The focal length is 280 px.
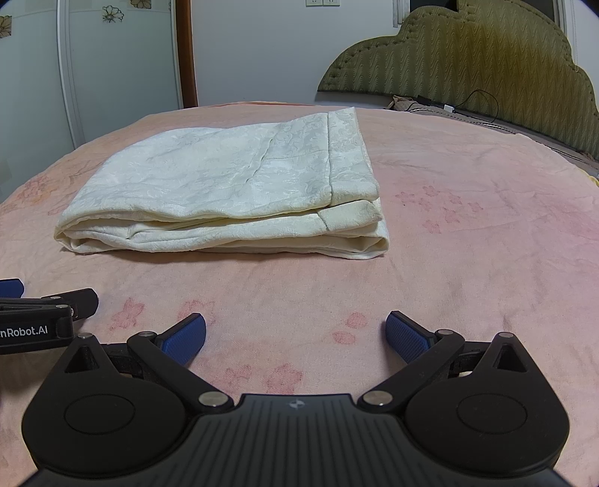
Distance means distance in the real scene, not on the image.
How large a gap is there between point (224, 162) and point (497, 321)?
263 mm

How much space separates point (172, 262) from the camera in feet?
0.594

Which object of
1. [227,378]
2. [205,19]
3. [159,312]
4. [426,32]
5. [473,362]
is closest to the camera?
[473,362]

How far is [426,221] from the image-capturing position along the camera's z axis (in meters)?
0.222

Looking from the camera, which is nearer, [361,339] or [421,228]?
[361,339]

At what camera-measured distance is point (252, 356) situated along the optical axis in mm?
130

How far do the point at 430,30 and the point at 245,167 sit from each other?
4.581 feet

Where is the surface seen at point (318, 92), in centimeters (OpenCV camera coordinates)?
(10.9, -83.4, 129.9)

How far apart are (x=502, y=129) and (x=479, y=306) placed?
141.6cm

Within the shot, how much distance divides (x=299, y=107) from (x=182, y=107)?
44.81 inches

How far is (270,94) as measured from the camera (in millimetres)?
1351

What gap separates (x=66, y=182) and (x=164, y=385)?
1.411 ft

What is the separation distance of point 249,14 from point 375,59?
720 mm

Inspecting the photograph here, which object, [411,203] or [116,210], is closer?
[116,210]

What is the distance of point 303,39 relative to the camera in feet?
3.732

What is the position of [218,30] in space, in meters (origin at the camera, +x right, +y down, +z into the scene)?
(-0.437, -1.227, 1.147)

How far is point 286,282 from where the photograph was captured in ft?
0.559

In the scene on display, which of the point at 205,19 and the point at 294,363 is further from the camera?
the point at 205,19

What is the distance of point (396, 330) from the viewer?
4.72 inches

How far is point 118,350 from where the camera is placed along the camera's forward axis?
7.6 cm

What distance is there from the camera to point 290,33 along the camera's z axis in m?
1.127

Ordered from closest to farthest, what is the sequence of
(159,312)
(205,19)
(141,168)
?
(159,312), (141,168), (205,19)

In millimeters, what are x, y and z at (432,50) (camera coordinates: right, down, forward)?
(660, -986, 991)
